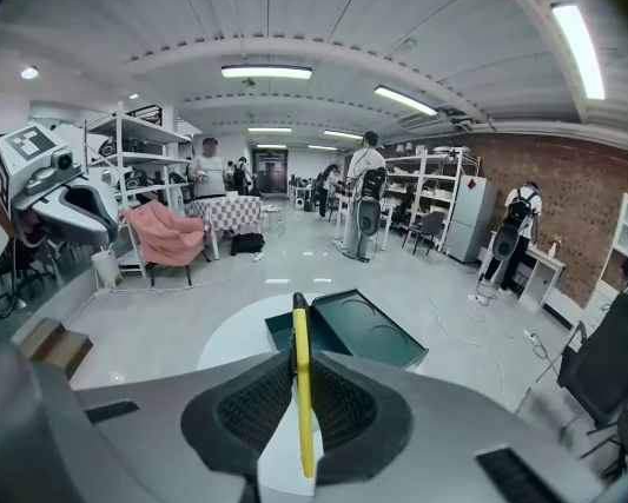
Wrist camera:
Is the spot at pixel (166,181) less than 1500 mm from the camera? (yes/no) no
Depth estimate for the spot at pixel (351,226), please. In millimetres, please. 2734 mm
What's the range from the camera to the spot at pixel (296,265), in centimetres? 238.3 cm
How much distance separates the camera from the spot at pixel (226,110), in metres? 3.749 m
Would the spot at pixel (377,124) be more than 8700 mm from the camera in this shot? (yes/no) no
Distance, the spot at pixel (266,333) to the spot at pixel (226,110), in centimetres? 562.5 cm
